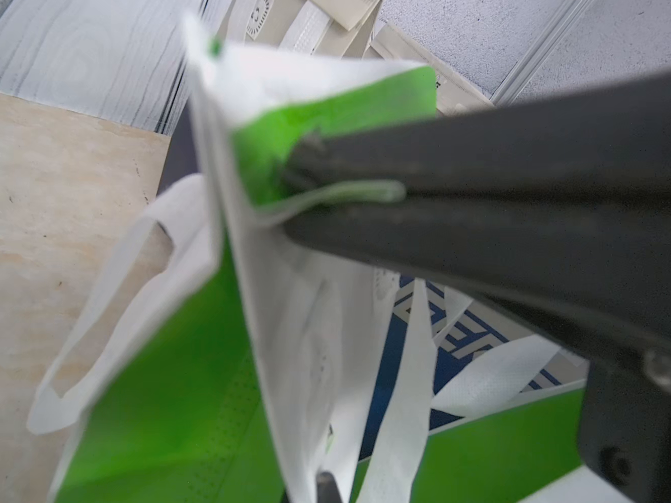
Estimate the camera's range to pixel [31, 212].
approx. 282 mm
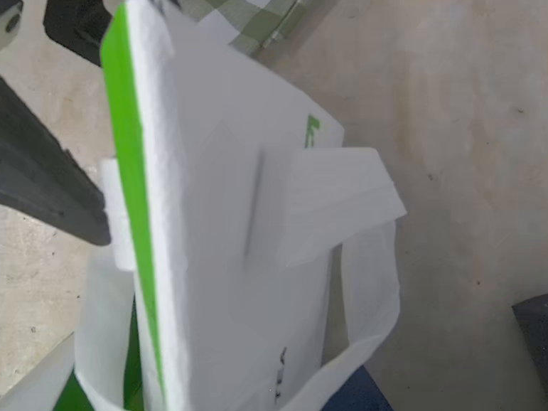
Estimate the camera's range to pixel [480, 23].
approx. 358 mm
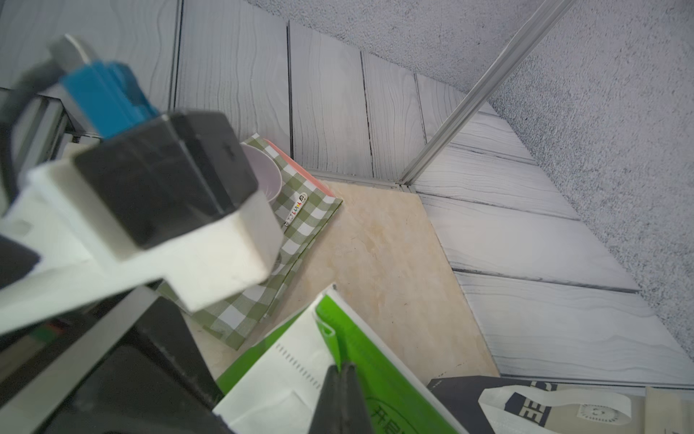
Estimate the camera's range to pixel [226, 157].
approx. 67 mm
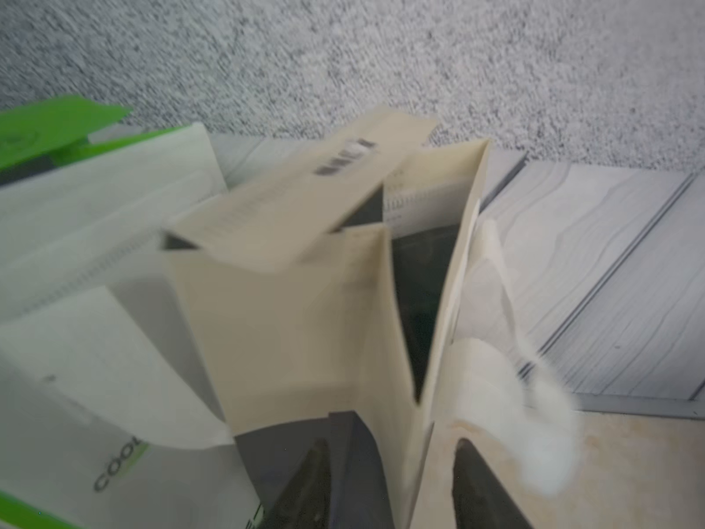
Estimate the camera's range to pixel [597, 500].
approx. 235 mm
